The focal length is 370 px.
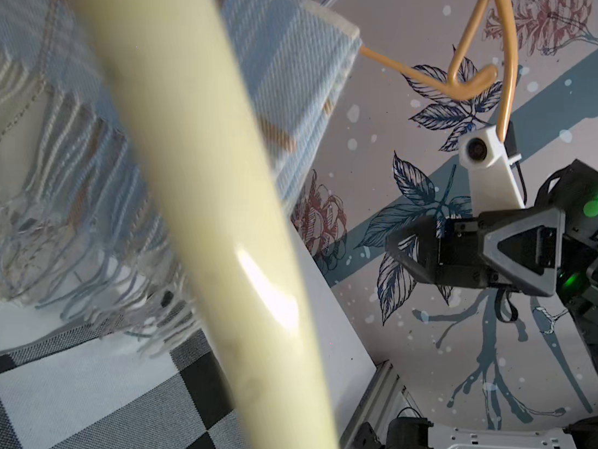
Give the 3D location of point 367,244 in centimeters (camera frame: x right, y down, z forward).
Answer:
(16.5, 4.6, 86.2)

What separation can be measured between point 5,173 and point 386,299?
2.385 ft

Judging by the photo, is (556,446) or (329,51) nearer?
(329,51)

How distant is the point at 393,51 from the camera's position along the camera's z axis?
0.77 meters

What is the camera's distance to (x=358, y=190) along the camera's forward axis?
85.2 centimetres

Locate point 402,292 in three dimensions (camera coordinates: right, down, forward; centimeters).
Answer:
(24.5, 15.1, 83.8)

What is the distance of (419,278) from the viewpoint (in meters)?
0.36

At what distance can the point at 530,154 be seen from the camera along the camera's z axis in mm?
676

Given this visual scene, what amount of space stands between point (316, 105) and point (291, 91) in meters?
0.02

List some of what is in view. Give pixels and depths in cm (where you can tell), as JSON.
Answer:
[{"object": "cream hanger", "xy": [245, 276]}, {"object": "plaid scarf", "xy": [84, 107], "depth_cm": 31.0}]

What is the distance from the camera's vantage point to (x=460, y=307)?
0.78 m

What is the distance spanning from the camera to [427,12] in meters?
0.73

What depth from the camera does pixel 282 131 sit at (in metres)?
0.26

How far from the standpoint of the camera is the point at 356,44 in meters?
0.24

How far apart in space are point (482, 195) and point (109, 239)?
340 mm

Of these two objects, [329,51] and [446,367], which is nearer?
[329,51]

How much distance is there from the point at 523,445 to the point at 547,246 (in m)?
0.35
